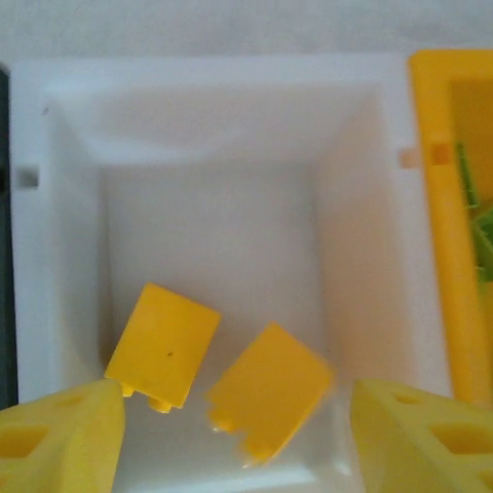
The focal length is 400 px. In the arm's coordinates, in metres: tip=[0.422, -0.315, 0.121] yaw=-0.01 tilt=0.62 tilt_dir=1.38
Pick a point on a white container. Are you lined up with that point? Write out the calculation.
White container: at (220, 123)
Going straight down, the gripper lands at: (208, 355)
Offset right in the image ≈ 0.000 m
Offset up in the image ≈ 0.087 m
Image right, in the arm's axes = (cos(yaw), sin(yaw)) = (cos(-0.01), sin(-0.01)) = (1.000, -0.010)
Image up, in the arm's axes = (-sin(yaw), cos(yaw)) = (0.010, 1.000)
Move = offset right · image right + offset up · image up = 0.000 · (1.000, -0.010) + 0.087 · (0.010, 1.000) = (0.001, 0.087) m
Goal = tip + move = (0.422, -0.315) + (0.001, 0.087) = (0.423, -0.228) m
Distance to move = √(0.001² + 0.087²) = 0.087 m
Lined up (within 0.02 m)? 0.087 ≥ 0.02, so no
